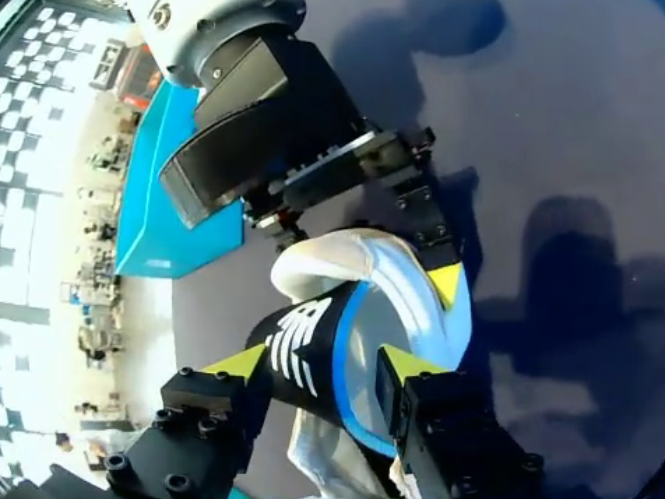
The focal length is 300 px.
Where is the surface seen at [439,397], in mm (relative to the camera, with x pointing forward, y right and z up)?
(73, 31, -43)

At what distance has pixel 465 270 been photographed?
19.5 centimetres

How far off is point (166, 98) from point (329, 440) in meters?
0.668

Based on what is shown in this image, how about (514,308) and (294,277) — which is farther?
(514,308)

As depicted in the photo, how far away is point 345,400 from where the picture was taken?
10.0cm

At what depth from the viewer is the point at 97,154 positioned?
5.181 metres

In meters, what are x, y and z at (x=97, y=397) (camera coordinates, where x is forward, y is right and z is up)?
(4.177, -4.947, -3.248)

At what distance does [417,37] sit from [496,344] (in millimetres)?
291

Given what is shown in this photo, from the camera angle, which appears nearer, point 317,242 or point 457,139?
point 317,242

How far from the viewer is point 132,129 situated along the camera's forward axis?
5.787 meters

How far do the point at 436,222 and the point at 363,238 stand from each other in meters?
0.038

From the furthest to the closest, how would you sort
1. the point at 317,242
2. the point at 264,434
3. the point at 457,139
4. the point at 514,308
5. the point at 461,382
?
the point at 264,434 → the point at 457,139 → the point at 514,308 → the point at 317,242 → the point at 461,382

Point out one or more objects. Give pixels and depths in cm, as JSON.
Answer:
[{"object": "white shoe", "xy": [391, 298], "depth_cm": 13.6}]

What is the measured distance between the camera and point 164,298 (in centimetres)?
309.2

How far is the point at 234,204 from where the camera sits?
1.299 feet

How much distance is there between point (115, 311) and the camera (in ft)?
16.754

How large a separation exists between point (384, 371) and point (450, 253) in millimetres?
73

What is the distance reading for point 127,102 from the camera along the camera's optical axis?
7.965 ft
